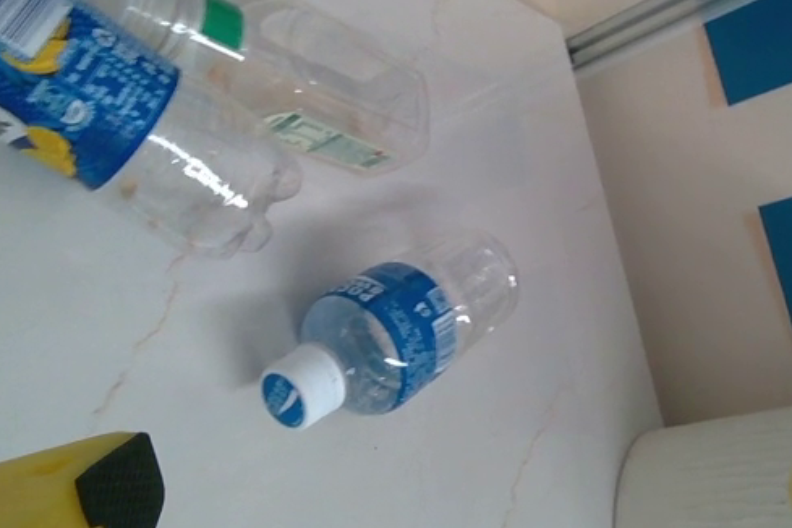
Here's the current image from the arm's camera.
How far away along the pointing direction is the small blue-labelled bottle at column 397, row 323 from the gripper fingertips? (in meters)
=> About 0.166 meters, forward only.
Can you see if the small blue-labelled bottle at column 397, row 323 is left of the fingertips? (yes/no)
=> yes
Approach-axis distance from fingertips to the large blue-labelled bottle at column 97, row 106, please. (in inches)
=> Looks like 5.3 inches.
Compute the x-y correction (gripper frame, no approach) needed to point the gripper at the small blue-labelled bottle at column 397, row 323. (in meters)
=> Go 0.031 meters left and 0.089 meters down.
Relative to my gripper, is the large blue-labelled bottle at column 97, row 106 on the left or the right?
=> Left, I think.
